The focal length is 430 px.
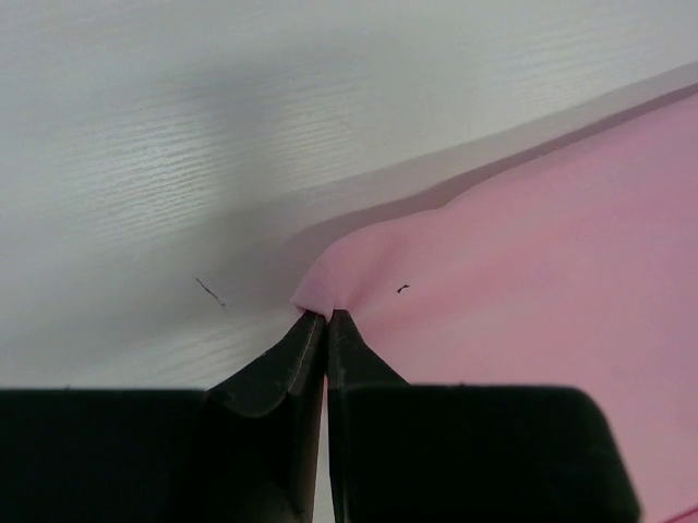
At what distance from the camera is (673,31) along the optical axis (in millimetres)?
188

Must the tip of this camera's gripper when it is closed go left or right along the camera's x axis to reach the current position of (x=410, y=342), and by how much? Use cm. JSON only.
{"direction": "right", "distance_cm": 3.5}

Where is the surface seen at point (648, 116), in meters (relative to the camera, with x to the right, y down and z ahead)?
(0.141, -0.071, 0.195)

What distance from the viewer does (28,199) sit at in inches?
6.01

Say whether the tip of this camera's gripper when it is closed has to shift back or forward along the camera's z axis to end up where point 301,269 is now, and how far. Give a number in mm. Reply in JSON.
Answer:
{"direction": "forward", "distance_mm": 31}

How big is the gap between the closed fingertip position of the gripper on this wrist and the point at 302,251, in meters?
0.040

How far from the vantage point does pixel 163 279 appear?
0.169 meters

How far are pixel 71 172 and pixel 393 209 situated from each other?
12.4 centimetres

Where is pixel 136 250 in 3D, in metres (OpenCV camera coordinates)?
(-0.081, -0.007, 0.165)

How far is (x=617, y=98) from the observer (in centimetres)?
19.0

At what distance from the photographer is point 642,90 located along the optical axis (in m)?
0.192

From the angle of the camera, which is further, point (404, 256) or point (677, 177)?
point (677, 177)

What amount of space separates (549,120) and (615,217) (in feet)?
0.204

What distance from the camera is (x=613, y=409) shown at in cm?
24.0

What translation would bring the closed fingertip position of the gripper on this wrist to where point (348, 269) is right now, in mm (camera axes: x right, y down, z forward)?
(7, -16, 14)

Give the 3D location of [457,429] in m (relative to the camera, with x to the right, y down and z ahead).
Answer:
(0.009, 0.012, 0.032)

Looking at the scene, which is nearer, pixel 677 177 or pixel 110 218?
pixel 110 218

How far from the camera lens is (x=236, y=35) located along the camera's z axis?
0.502 feet

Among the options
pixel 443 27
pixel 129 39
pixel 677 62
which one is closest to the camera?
pixel 129 39

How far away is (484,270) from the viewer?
7.49 inches

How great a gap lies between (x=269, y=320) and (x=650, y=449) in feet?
0.797

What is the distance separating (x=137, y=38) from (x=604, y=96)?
0.634 feet

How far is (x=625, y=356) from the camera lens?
234 millimetres

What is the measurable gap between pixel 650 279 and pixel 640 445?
104 mm

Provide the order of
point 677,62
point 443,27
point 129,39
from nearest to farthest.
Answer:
point 129,39 → point 443,27 → point 677,62

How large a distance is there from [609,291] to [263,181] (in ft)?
0.603

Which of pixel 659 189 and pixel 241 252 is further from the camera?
pixel 659 189
